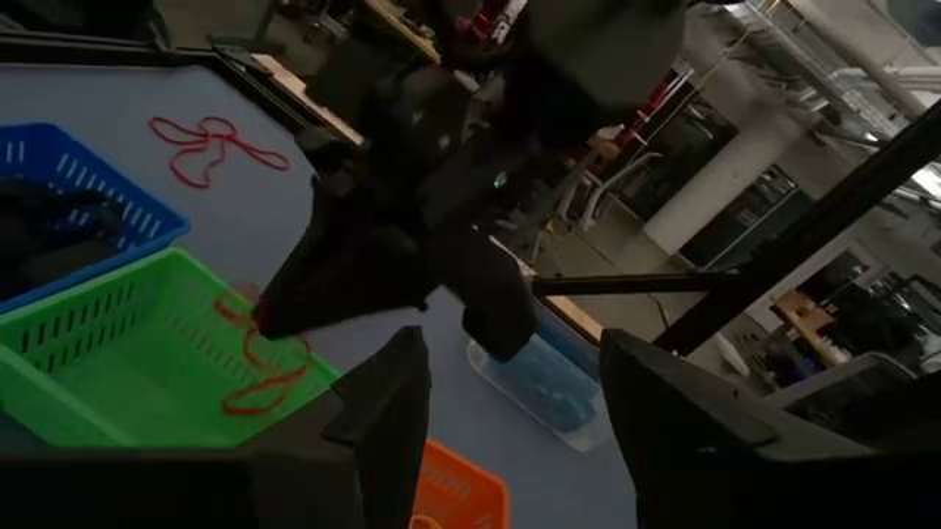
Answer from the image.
Question: Splitting the photo down the middle, which half would be wrong to throw away if the part of the green basket at pixel [122, 362] is needed, right or left?
Answer: Left.

Question: Moving the green basket at pixel [122, 362] which way, right or left, would make it more off-centre in the picture?
Answer: Left.

